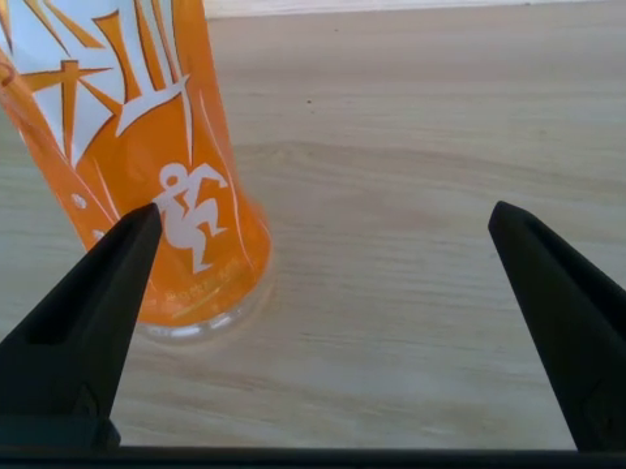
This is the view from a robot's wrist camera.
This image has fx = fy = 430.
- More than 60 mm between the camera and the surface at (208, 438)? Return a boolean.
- True
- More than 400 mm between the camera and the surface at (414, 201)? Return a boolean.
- False
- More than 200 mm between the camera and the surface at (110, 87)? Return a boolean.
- False
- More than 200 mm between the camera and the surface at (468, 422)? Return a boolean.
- False
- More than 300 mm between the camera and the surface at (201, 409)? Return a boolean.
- False
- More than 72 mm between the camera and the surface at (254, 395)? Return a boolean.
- True
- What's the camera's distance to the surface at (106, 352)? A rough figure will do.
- Approximately 84 mm.
